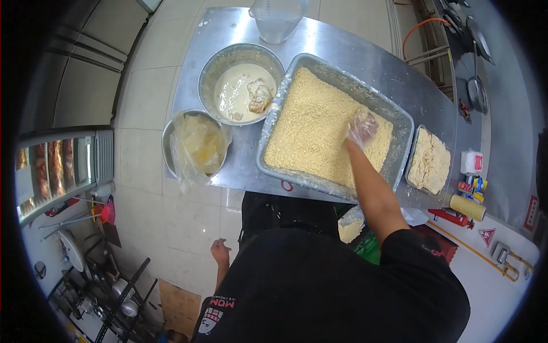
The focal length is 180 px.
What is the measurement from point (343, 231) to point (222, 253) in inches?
33.80

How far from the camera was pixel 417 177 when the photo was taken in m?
0.62

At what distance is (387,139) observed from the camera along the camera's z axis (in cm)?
55.8

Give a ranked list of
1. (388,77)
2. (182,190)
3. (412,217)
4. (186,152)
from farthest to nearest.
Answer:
(412,217), (388,77), (182,190), (186,152)

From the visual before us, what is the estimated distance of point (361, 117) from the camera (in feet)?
1.67

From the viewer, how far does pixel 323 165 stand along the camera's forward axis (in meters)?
0.57

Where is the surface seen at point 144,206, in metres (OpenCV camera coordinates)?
(-1.503, 0.367, 1.398)

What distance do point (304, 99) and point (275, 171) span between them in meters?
0.23

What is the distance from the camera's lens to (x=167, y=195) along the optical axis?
1.40m

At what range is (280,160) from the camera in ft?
1.56

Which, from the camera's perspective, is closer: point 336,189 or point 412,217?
point 336,189

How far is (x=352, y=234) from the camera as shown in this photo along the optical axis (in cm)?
116.7

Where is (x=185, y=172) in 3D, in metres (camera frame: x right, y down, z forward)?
(-0.258, -0.001, 0.404)

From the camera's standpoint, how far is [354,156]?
0.47m

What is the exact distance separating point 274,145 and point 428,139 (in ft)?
2.35

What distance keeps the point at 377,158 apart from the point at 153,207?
192.2 cm

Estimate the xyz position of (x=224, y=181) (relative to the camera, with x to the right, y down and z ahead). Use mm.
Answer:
(-201, 30, 558)

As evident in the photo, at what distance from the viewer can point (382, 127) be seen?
1.823 ft

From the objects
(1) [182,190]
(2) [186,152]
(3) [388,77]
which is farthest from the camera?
(3) [388,77]

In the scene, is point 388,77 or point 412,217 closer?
point 388,77

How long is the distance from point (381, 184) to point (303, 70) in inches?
14.59

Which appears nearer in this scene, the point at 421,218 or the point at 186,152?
the point at 186,152

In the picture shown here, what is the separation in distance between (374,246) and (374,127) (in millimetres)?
381
